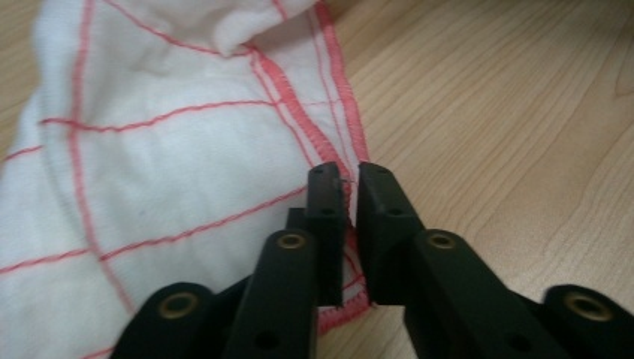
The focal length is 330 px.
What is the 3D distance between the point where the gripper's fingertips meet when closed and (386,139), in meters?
0.049

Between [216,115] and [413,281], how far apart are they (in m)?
0.092

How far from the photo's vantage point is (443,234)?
0.071 m

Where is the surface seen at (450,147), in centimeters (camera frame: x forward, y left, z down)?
(14.5, -6.0, -1.5)

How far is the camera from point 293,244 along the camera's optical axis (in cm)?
7.2

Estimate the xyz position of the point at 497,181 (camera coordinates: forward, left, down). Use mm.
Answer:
(136, -76, 1)

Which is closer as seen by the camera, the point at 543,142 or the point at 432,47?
the point at 543,142

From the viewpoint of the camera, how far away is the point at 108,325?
0.088 m

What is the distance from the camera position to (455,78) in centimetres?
16.4

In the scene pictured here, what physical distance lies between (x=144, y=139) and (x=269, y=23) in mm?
85

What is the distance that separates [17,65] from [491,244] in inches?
10.18

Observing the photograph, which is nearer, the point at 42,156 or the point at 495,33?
the point at 42,156

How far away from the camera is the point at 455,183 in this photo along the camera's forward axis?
0.137 metres

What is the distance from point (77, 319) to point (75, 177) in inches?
1.68

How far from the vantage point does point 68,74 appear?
11.1 centimetres

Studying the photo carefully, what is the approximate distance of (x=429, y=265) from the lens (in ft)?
0.205

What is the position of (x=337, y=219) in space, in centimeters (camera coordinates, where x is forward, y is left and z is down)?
(7.7, -0.5, 0.9)

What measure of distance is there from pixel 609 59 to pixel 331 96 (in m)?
0.145

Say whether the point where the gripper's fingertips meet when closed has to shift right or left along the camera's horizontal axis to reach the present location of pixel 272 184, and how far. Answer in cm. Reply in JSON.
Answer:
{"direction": "left", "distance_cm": 2.4}

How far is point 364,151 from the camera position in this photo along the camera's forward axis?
0.145 meters

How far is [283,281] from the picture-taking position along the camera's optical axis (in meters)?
0.060

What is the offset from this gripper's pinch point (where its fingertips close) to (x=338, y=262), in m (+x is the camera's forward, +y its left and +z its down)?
(-0.036, 0.004, 0.012)

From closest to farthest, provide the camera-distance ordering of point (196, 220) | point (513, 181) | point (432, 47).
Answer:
point (196, 220) < point (513, 181) < point (432, 47)

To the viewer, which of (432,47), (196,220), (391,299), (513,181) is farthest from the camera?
(432,47)

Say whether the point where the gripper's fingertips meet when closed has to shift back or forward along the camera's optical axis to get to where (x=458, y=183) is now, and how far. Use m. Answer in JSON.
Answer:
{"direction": "forward", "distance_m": 0.023}

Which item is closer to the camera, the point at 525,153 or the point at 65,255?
the point at 65,255

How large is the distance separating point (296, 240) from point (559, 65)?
6.87 inches
